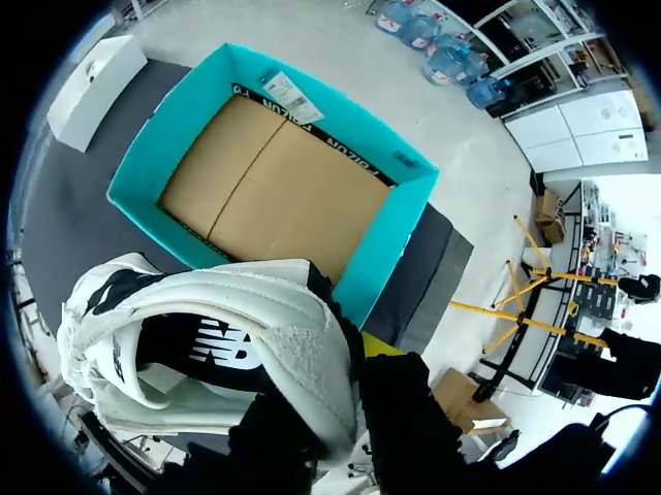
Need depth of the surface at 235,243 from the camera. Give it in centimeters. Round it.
About 35 centimeters.
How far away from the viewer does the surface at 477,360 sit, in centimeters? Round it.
Maybe 167 centimeters.
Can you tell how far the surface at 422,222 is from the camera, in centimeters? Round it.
46 centimeters, roughly.
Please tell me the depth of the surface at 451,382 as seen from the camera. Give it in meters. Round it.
Depth: 1.42 meters.
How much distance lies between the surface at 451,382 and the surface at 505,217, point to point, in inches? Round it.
I get 63 inches.
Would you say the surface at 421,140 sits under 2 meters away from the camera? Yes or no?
Yes.
